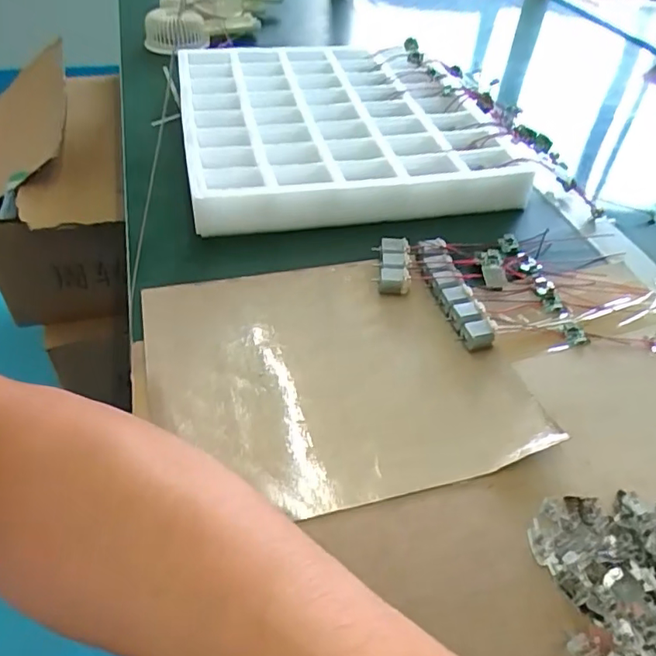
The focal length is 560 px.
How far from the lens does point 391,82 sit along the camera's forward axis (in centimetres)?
64.9

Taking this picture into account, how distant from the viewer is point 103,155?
123.8 cm

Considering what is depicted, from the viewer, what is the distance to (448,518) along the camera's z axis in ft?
1.011

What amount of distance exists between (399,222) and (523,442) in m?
0.249

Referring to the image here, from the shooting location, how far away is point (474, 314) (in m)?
0.401

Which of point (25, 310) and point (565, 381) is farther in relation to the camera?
point (25, 310)

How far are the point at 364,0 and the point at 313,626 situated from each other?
1.125 metres

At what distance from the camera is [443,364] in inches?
15.14

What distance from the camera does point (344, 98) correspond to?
0.603m

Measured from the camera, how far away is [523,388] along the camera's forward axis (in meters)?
0.371

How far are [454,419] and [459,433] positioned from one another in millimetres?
11

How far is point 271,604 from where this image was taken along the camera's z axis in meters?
0.199

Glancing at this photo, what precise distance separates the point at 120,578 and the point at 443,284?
11.77 inches

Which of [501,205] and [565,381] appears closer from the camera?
[565,381]

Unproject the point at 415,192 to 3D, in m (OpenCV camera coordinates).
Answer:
(0.077, -0.120, 0.493)

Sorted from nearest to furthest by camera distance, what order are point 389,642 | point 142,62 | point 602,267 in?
1. point 389,642
2. point 602,267
3. point 142,62

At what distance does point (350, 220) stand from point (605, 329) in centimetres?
22.7

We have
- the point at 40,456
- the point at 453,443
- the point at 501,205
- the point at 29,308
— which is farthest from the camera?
the point at 29,308

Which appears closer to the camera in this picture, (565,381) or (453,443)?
(453,443)

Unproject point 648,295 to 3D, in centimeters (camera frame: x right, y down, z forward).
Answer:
(25.8, -2.6, 44.7)

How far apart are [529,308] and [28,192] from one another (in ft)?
2.625

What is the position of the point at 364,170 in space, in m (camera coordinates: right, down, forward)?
(0.033, -0.142, 0.504)

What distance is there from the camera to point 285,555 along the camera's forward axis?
0.220 m
